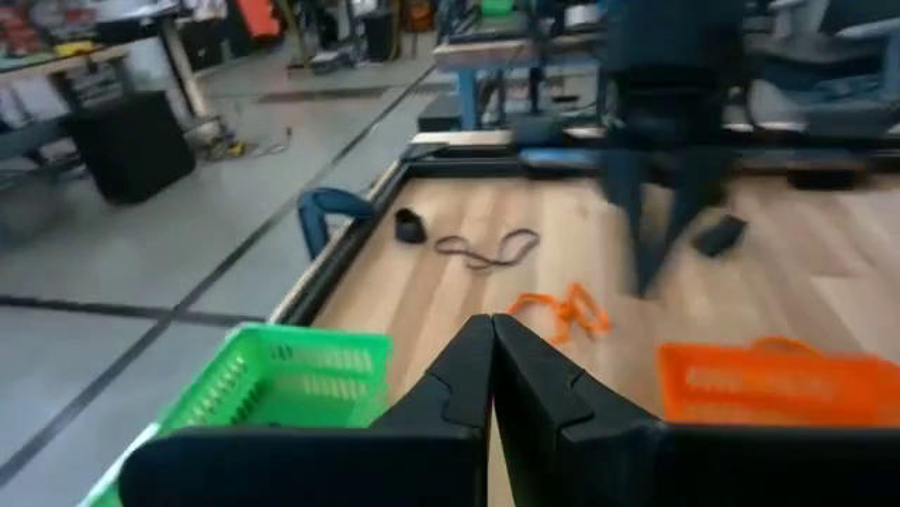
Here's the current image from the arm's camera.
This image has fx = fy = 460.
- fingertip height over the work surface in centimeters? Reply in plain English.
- The tips are 17.2 cm up.
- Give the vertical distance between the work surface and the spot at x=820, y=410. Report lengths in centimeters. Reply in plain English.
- Its height is 2.7 cm.
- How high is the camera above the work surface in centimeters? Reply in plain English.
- The camera is at 25.0 cm.
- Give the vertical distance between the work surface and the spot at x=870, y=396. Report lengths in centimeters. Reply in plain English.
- It's 4.3 cm up.
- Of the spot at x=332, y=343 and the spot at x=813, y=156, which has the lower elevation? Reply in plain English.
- It's the spot at x=332, y=343.
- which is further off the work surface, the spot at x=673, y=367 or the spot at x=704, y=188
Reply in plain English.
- The spot at x=704, y=188 is higher.
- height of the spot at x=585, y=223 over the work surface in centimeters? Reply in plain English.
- It's 0.0 cm up.
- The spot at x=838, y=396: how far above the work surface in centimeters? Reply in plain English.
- It's 3.8 cm up.
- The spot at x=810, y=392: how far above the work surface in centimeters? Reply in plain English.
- Its height is 3.8 cm.
